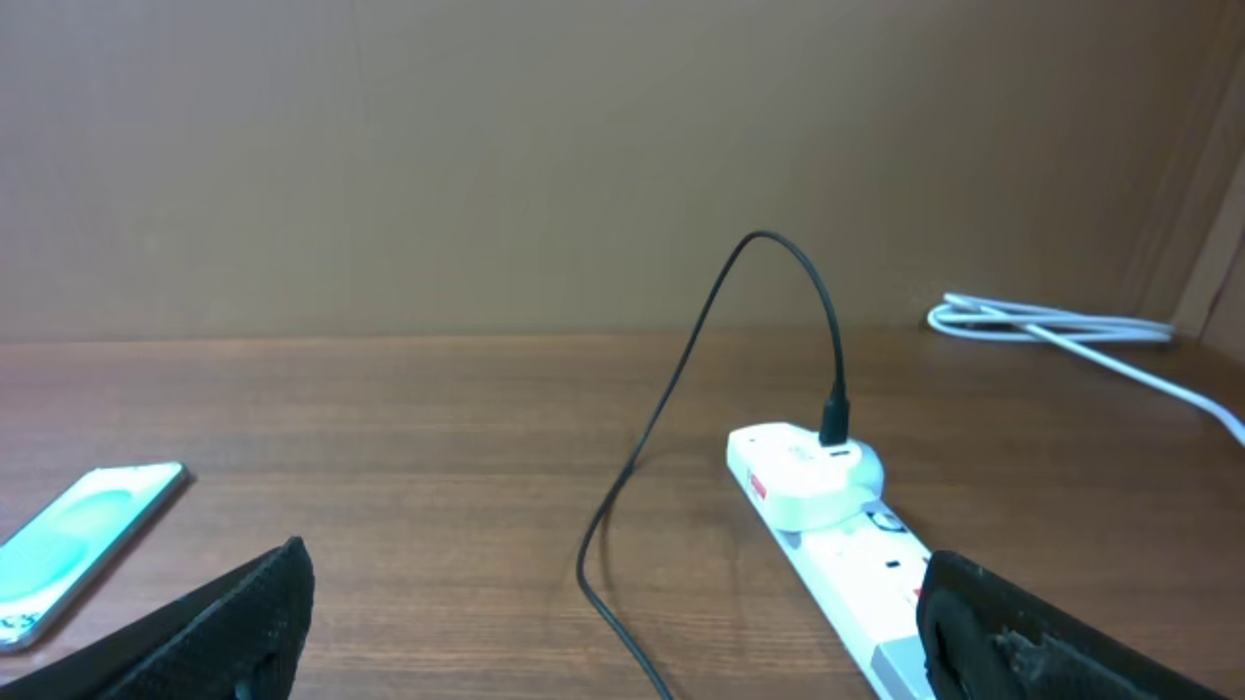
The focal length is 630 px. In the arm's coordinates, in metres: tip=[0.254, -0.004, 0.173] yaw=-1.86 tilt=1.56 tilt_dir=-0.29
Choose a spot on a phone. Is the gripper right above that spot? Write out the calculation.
Phone: pixel (74, 535)
Where the gripper would land: below the image
Error right in the image ≈ -0.323 m
Error up in the image ≈ 0.214 m
Image right, in the arm's axes = (cos(yaw), sin(yaw)) = (cos(-1.86), sin(-1.86)) = (-0.285, -0.958)
Image up, in the arm's axes = (-sin(yaw), cos(yaw)) = (0.958, -0.285)
Move = error right × image right + error up × image up = -0.323 × (-0.285, -0.958) + 0.214 × (0.958, -0.285) = (0.297, 0.248) m
Goal = tip + move = (0.254, -0.004) + (0.297, 0.248) = (0.551, 0.244) m
Length of the move = √(0.297² + 0.248²) = 0.387 m
Lined up (within 0.02 m)? 0.387 ≥ 0.02, so no
